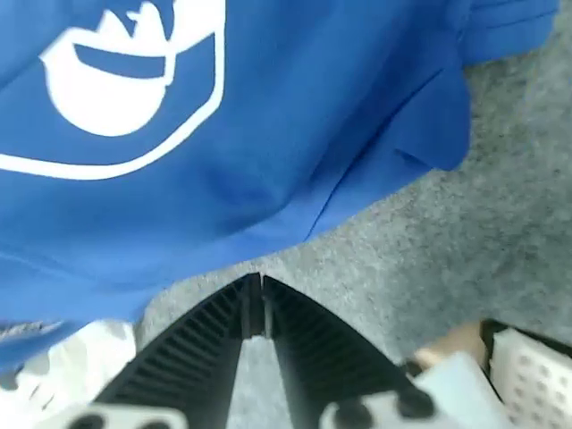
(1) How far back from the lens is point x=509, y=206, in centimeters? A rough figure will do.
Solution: Roughly 18 centimeters.
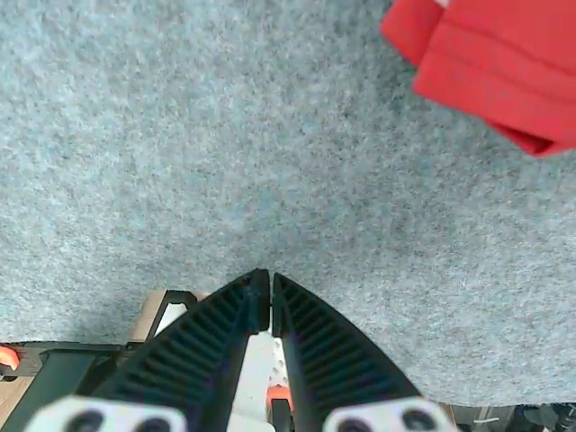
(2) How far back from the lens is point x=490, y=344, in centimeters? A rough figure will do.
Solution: Roughly 24 centimeters.
